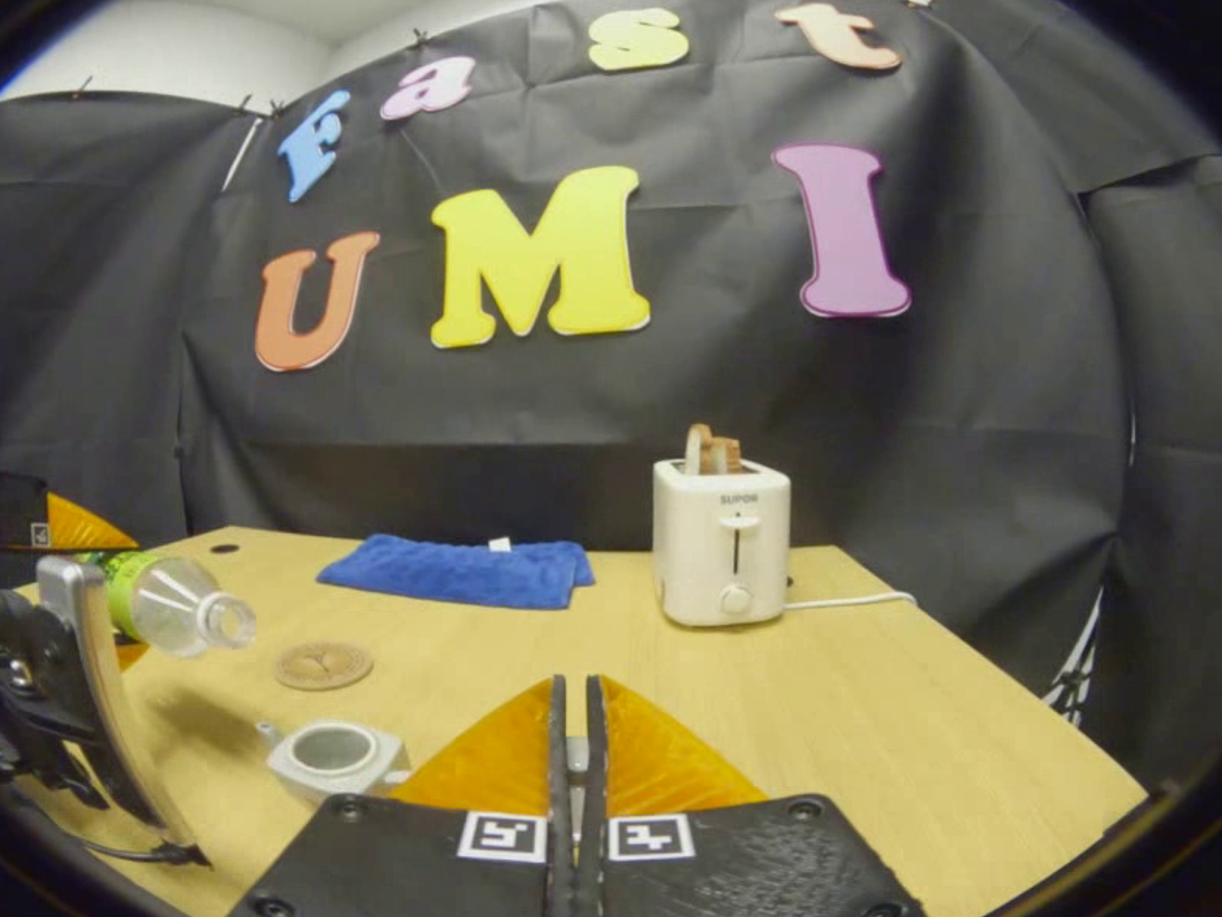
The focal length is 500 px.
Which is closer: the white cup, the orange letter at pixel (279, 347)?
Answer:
the white cup
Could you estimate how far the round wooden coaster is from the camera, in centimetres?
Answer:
34.9 centimetres
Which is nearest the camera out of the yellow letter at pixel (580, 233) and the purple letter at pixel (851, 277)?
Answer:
the purple letter
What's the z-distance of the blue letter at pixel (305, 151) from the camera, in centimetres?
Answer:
84.6 centimetres
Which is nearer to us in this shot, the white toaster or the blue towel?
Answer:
the white toaster
